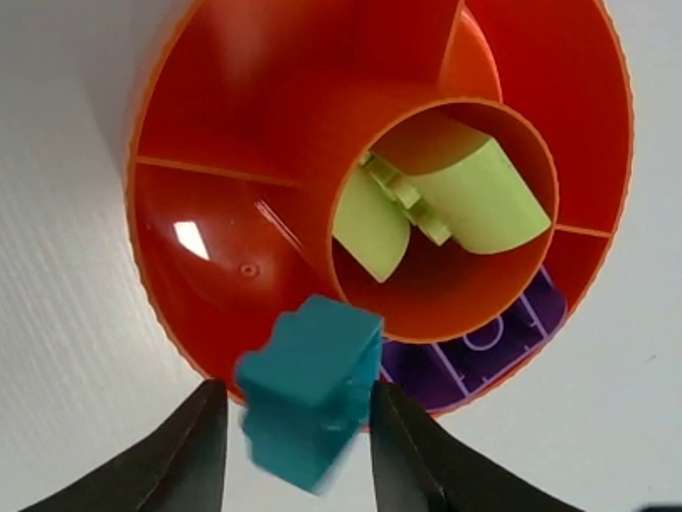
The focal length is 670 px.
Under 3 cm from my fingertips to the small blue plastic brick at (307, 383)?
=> yes
